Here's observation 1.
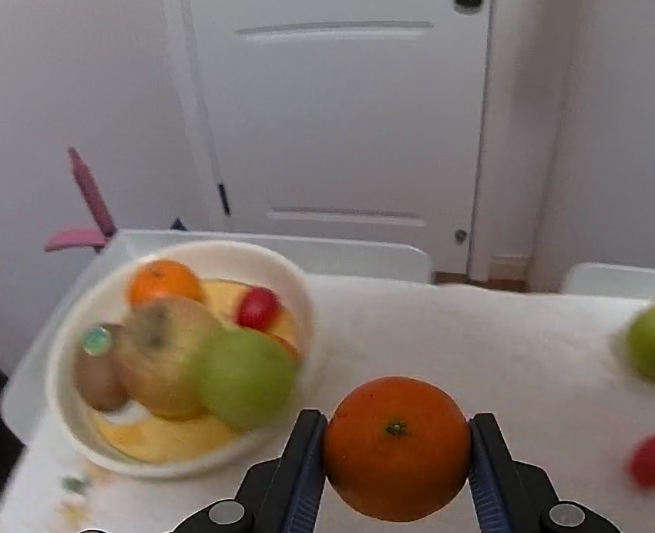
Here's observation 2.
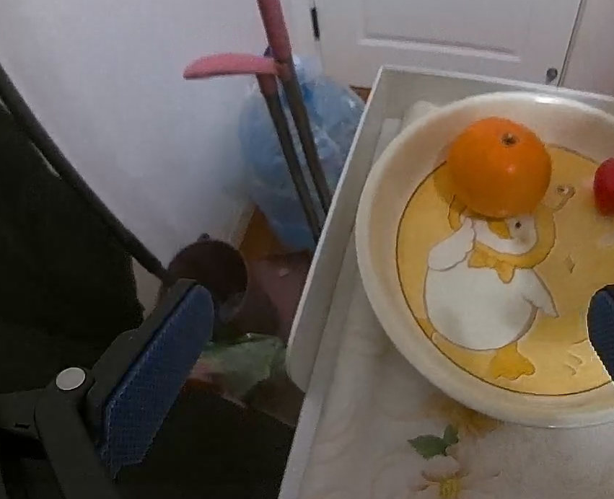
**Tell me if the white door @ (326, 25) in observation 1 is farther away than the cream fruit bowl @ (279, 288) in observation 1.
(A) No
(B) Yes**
(B)

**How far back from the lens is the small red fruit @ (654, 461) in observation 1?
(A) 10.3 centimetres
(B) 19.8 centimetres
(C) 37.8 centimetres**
(B)

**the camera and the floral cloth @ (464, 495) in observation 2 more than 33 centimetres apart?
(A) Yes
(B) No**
(B)

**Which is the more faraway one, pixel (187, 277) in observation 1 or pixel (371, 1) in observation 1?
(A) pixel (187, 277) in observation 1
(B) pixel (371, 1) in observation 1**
(B)

